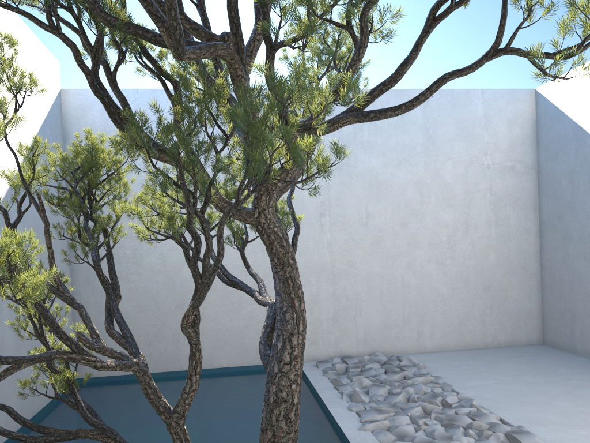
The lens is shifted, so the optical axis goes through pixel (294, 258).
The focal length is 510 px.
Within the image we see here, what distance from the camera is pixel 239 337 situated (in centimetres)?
509

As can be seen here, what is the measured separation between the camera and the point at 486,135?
213 inches

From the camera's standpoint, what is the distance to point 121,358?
2038 mm

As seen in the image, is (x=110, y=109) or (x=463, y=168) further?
(x=463, y=168)

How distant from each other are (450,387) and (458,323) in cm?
148

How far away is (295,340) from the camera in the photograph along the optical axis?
7.07 ft

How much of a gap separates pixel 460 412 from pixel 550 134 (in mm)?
3346

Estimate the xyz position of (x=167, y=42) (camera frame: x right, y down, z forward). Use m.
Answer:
(-0.35, -0.59, 1.40)

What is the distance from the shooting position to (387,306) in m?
5.30

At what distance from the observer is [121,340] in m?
2.25

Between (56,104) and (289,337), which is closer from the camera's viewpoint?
(289,337)

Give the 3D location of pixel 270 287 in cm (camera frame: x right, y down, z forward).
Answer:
(-25, 29, 512)

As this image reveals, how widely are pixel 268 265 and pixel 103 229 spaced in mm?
2738

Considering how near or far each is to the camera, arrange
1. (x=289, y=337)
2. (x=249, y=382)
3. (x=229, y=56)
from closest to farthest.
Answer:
(x=229, y=56) < (x=289, y=337) < (x=249, y=382)

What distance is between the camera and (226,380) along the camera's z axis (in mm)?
4741

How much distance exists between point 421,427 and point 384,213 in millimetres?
2598

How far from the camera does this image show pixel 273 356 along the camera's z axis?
215 centimetres

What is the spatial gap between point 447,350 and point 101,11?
4.81 metres

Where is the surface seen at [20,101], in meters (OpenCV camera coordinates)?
(-2.05, -1.17, 3.81)

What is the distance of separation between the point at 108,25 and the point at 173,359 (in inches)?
156

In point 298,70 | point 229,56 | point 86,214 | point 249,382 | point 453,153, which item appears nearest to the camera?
point 298,70

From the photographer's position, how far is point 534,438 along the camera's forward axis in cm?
287

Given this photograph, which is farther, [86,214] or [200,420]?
[200,420]
